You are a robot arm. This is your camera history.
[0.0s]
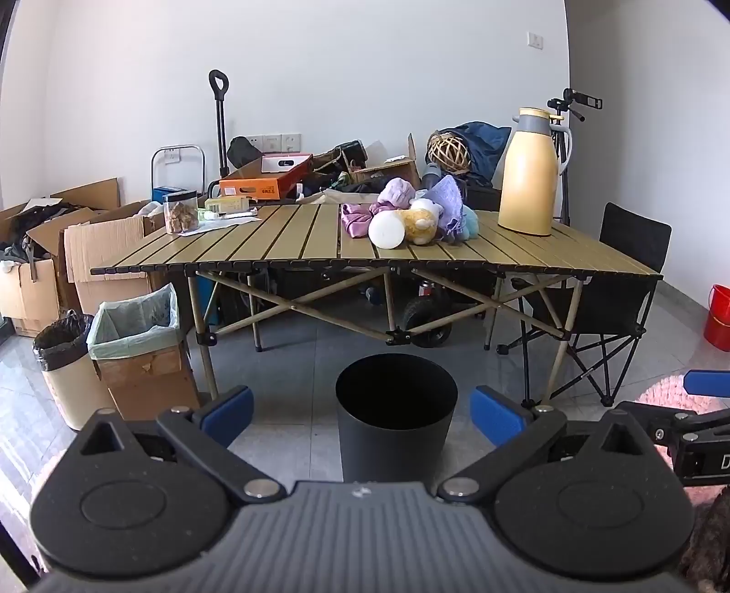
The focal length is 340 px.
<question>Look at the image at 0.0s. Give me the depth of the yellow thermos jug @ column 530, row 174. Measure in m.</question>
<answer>0.680 metres.</answer>
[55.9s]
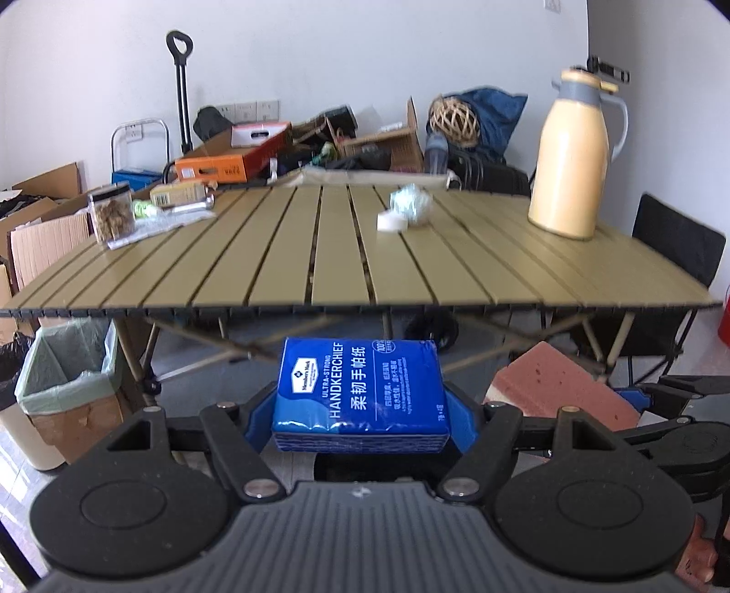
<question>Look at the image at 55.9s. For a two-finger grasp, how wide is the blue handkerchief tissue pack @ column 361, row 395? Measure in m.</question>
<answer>0.064 metres.</answer>
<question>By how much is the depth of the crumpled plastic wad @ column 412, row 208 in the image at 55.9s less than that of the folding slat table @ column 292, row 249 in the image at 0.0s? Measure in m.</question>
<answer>0.079 metres.</answer>
